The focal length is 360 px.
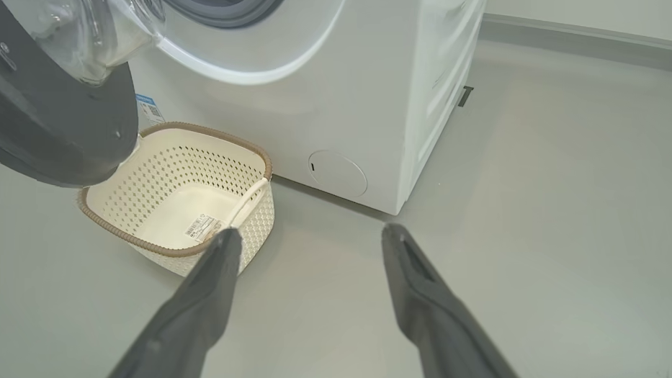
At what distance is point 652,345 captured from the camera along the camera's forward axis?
0.473 meters

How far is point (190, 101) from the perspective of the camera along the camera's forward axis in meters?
0.631

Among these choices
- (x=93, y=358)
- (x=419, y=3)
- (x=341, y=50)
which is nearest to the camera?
(x=419, y=3)

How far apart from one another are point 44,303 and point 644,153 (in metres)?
1.118

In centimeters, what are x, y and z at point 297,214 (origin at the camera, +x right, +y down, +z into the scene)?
(-6.9, 4.6, 64.9)

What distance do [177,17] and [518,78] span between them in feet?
2.483

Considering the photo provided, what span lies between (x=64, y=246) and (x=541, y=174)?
899 mm

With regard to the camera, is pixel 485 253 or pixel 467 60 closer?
pixel 485 253

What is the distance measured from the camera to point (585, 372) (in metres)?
0.457

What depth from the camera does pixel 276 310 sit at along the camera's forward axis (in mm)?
531

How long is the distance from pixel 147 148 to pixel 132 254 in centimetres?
19.2

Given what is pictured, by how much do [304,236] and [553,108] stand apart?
0.609m

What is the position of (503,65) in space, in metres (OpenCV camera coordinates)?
(0.414, -0.304, 0.911)

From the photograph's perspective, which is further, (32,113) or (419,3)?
(419,3)

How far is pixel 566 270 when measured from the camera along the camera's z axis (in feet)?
1.806

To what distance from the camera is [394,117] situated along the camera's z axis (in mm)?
446

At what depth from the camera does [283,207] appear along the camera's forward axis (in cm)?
66.0

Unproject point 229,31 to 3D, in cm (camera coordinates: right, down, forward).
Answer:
(-14.9, -22.1, 49.3)

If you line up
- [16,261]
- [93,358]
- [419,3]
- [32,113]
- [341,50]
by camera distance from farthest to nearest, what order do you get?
[16,261]
[93,358]
[341,50]
[419,3]
[32,113]

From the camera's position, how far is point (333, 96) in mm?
466

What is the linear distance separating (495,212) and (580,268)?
0.472 ft

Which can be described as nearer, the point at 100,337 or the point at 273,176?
the point at 100,337

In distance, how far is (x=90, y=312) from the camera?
552mm
